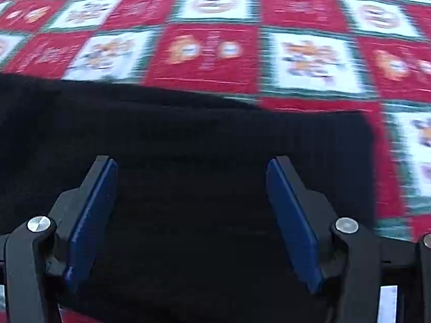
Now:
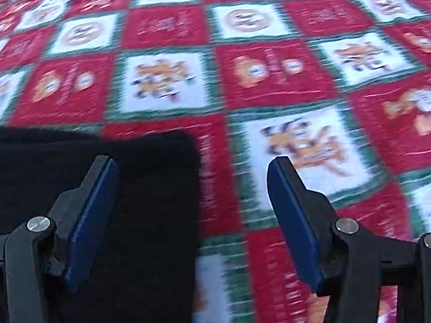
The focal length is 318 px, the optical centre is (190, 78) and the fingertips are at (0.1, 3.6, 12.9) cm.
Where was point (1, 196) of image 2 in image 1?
[145, 164]
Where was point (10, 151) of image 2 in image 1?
[157, 113]
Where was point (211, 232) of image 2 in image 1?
[381, 213]
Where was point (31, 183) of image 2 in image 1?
[197, 153]
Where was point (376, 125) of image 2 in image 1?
out of view
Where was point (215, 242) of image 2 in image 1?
[385, 224]
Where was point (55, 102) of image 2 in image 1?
[198, 67]
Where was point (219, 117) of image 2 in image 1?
[376, 104]
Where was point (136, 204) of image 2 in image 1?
[315, 181]
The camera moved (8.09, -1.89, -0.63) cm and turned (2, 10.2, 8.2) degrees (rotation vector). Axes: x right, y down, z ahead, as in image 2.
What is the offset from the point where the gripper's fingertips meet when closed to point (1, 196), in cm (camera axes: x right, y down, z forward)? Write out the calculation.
Same point in image 1: (145, 164)
Lens distortion: too large to triangulate
Depth by eye ≈ 18.4 cm
Right of the camera ≈ -13.3 cm
Down from the camera ≈ 8.3 cm
Offset = (right, down, depth) - fingertips = (-13.3, 8.3, 18.4) - (0.1, 3.6, 12.9) = (-13.4, 4.7, 5.5) cm
Would closing now pinch that exact spot? no
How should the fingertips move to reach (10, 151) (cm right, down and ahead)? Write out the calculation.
Same point in image 1: (157, 113)
Lens distortion: too large to triangulate
Depth by eye ≈ 20.8 cm
Right of the camera ≈ -13.6 cm
Down from the camera ≈ 5.5 cm
Offset = (right, down, depth) - fingertips = (-13.6, 5.5, 20.8) - (0.1, 3.6, 12.9) = (-13.7, 1.9, 7.9) cm
Would closing now pinch that exact spot? no
